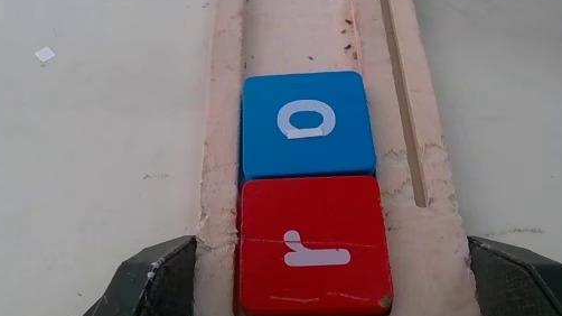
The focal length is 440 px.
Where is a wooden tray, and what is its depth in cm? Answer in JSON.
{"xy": [294, 6], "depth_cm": 13.5}
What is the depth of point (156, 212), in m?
0.11
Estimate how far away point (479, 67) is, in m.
0.12
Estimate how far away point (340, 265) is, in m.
0.09
